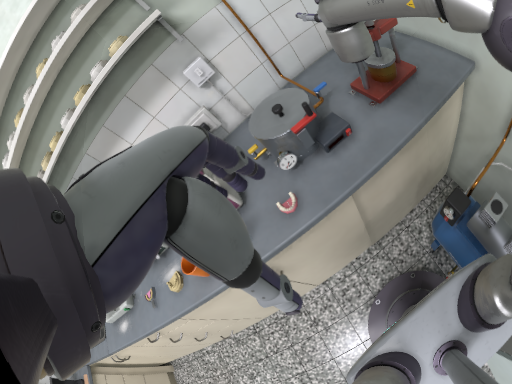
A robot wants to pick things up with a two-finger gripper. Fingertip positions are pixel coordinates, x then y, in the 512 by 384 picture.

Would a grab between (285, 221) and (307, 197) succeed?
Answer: No

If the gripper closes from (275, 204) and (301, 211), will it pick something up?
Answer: Yes

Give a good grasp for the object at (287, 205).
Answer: [[281, 217], [300, 192]]

